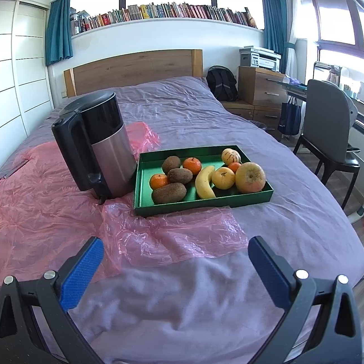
> How much larger is the depth of the large apple at <249, 177> than that of the surface at <154, 266>? Write numbers in words.
Ten centimetres
> Which is at a greater distance from the camera, the green tray at <203, 204> or the surface at <222, 78>?
The surface at <222, 78>
> Out of the banana at <204, 182> and the wooden headboard at <136, 70>, which is closer in?
The banana
> Give the depth of the yellow fruit at <223, 178> relative to the camera. Write numbers in words.
Thirty-seven centimetres
> What is the distance between the pale striped fruit at <231, 156> and the wooden headboard at <136, 70>, measured point to point? Write numbers in words.
One hundred sixty-four centimetres
> Between the pale striped fruit at <231, 156> and the kettle at <96, 146>, what's closest to the camera?
The kettle
> How much distance separates the camera from the surface at <191, 83>? Write numbers in words.
One hundred forty-one centimetres
> The surface at <67, 137> vs the surface at <240, 153>, which is nearer the lens?
The surface at <67, 137>
